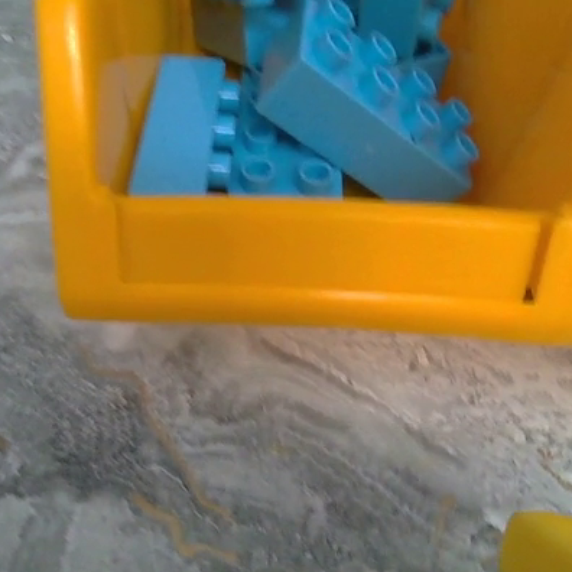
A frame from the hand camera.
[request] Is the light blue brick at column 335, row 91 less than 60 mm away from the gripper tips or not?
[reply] No.
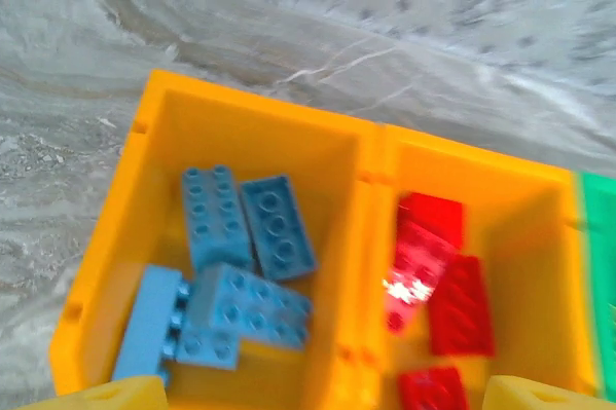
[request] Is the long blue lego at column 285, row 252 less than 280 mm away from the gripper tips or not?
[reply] Yes.
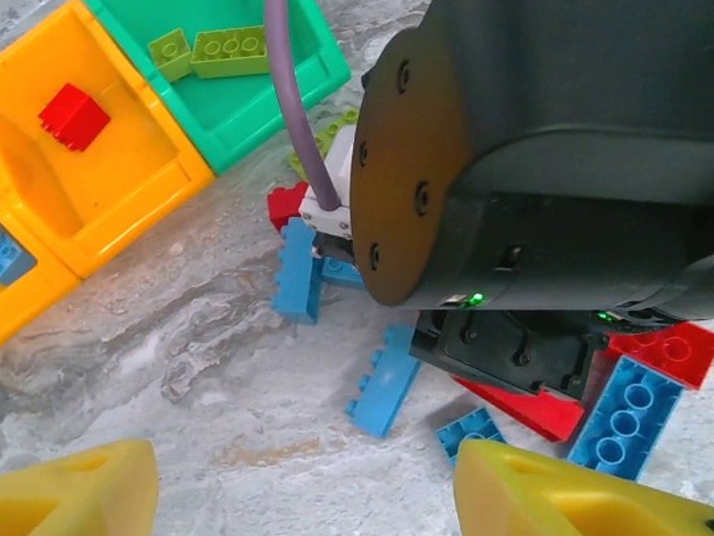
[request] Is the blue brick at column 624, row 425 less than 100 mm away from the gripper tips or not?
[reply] No.
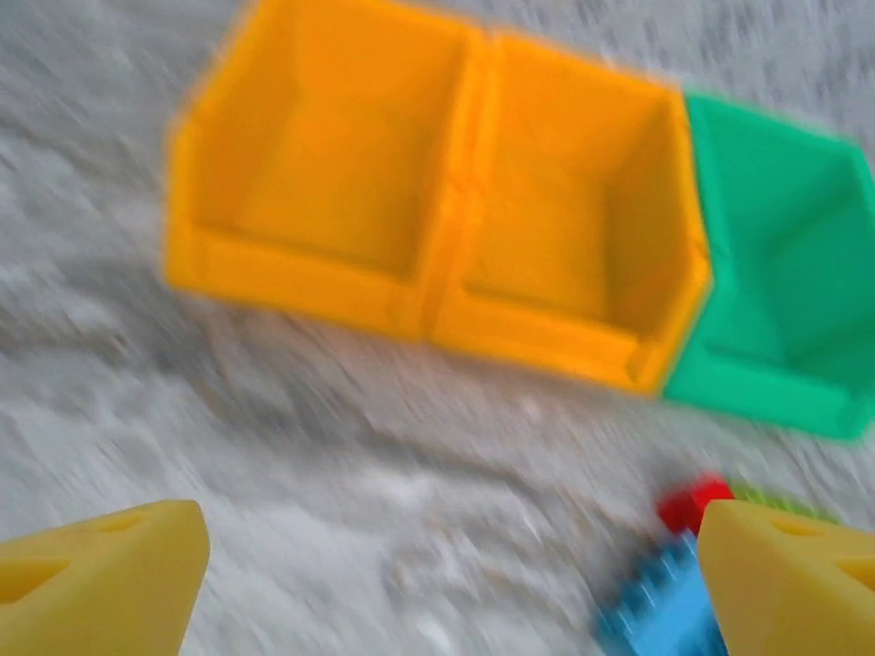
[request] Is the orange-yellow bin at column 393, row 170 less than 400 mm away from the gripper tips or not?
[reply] Yes.
